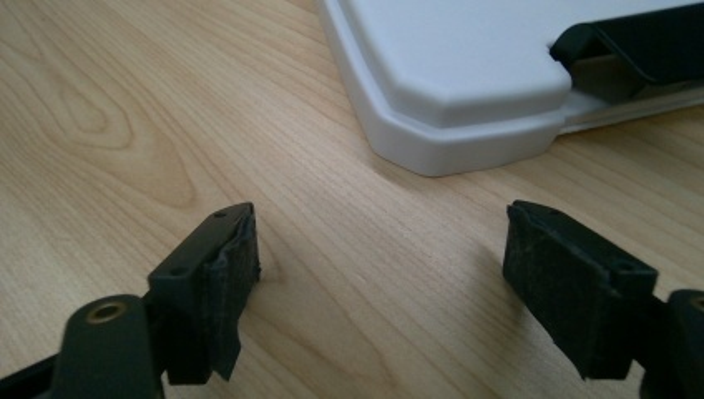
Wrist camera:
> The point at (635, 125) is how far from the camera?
13.6 cm
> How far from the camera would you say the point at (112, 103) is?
13.7 cm
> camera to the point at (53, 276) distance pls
10.4 cm
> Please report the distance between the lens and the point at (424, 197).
11.9 cm
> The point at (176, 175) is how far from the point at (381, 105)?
7.2 cm
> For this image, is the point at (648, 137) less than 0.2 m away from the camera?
yes
